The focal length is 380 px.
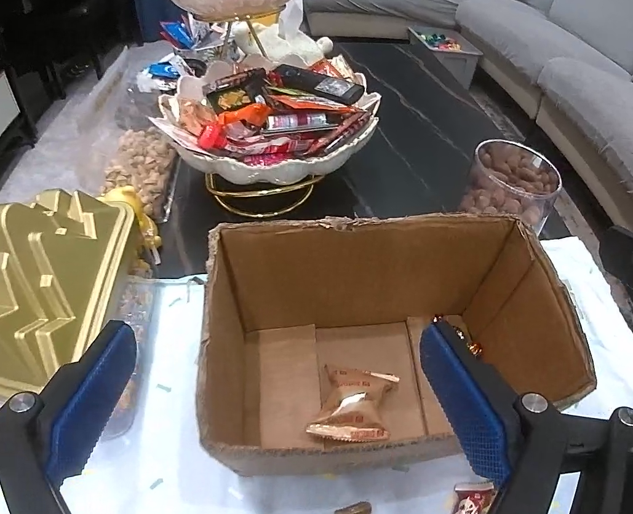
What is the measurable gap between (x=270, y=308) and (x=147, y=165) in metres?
0.313

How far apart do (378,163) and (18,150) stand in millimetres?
1563

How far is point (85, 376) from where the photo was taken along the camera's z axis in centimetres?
7.9

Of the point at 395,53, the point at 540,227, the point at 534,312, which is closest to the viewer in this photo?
the point at 534,312

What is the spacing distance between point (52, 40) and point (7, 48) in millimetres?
346

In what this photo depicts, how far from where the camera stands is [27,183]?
3.660 ft

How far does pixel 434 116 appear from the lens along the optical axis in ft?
2.098

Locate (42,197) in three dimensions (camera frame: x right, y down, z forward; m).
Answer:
(-0.238, -0.047, 0.264)

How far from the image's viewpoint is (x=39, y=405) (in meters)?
0.065

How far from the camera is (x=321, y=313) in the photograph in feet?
1.118

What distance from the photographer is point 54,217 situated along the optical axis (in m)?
0.243

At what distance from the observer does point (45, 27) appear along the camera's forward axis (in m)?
1.124

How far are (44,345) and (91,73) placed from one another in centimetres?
220.8

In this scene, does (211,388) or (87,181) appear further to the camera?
(87,181)

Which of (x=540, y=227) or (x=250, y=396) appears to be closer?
(x=250, y=396)

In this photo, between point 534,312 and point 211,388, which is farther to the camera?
point 534,312

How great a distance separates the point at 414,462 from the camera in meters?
0.288

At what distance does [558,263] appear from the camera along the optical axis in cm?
41.9

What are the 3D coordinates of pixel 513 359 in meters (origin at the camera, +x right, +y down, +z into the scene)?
(0.165, 0.088, 0.279)

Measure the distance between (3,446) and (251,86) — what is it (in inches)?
19.59

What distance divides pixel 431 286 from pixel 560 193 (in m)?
1.135

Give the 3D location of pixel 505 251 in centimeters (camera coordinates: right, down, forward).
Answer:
(15.7, -0.2, 28.7)

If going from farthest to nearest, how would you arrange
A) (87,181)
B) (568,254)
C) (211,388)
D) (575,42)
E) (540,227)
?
(575,42)
(568,254)
(87,181)
(540,227)
(211,388)
